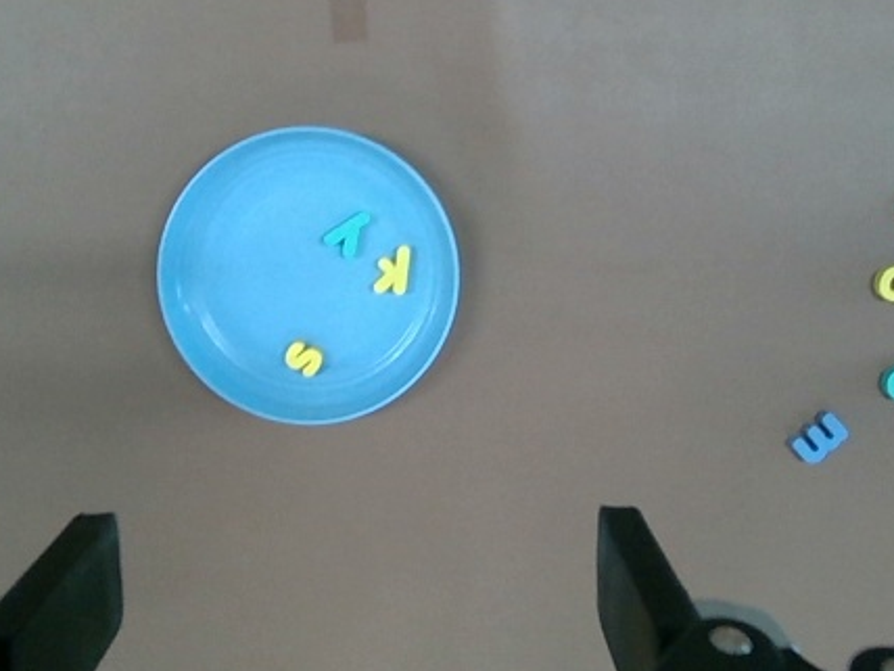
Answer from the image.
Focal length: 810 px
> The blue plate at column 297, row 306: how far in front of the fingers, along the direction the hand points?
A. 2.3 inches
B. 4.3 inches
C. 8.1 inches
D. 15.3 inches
D
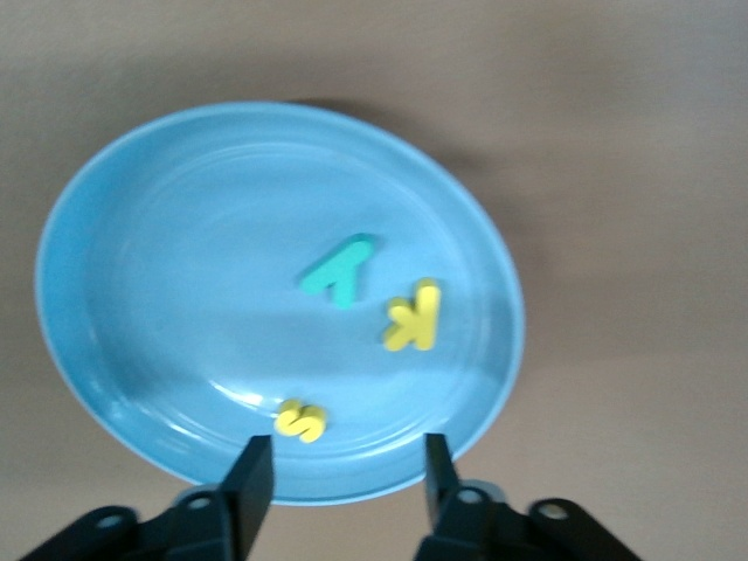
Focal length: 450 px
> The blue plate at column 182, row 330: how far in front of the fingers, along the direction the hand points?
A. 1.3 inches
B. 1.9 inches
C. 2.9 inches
B
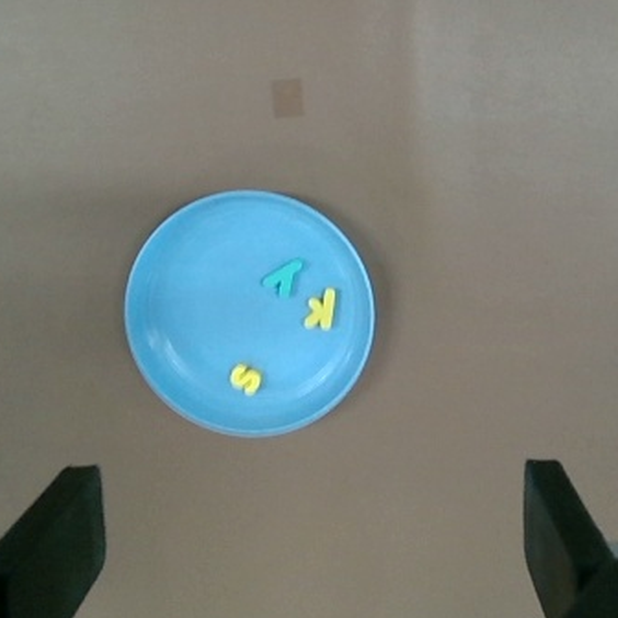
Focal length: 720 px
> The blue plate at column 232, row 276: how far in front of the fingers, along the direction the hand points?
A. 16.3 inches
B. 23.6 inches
A
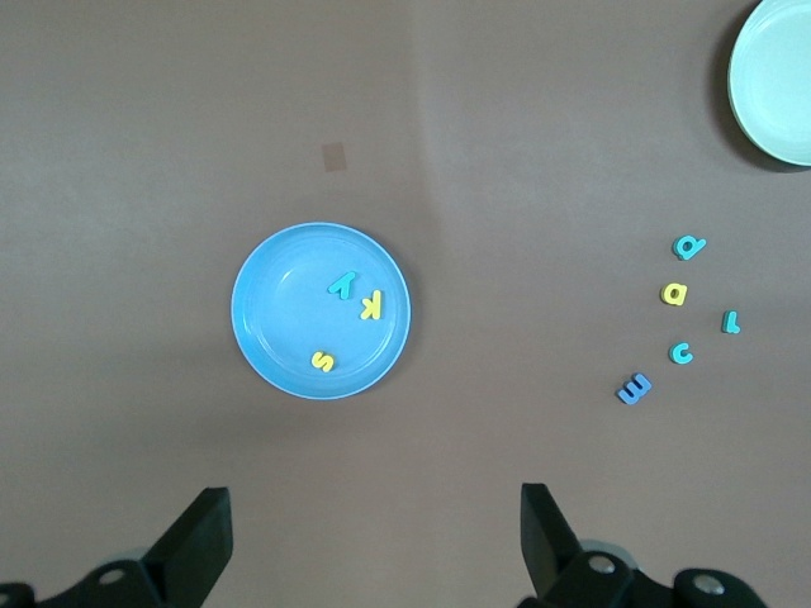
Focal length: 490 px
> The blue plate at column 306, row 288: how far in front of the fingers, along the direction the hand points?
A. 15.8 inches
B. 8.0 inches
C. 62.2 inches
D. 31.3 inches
A
